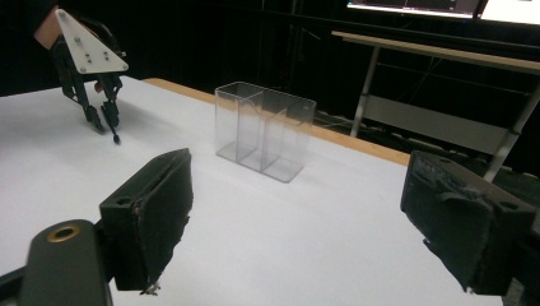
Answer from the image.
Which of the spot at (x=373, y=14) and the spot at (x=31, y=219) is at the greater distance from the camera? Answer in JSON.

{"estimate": "spot at (x=373, y=14)"}

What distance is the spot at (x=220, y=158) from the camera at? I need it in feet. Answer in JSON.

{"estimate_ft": 1.4}

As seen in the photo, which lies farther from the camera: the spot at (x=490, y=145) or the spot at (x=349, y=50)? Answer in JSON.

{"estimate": "spot at (x=349, y=50)"}

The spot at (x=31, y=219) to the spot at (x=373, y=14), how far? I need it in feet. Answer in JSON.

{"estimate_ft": 6.2}

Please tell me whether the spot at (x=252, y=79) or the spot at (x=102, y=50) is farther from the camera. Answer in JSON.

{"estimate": "spot at (x=252, y=79)"}

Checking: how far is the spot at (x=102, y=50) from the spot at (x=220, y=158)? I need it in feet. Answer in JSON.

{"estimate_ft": 0.7}

